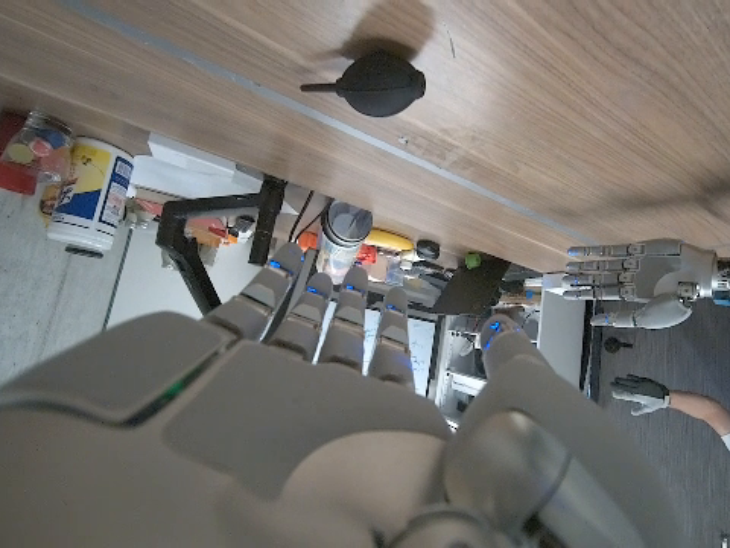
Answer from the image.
- Straight-line distance, the wooden table seen at <657, 107> to the black air blower seen at <379, 81>? Round it.
- About 28cm
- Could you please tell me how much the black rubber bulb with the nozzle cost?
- I'm sorry, but its price can't be determined from the photo.
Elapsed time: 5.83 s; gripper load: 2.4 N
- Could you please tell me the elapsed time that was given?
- The elapsed time given is 5.83 s.
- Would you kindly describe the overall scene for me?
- A large grey robotic hand reaches toward a wood-grain surface with a black bulb-shaped blower on it, and a second robotic hand is visible at the right. Various containers and other items are cluttered beyond the surface's edge, and a person's gloved hand appears at the lower right.
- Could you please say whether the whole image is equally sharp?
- No, the nearest parts of the large robotic hand look softer and blurrier than its fingertips.
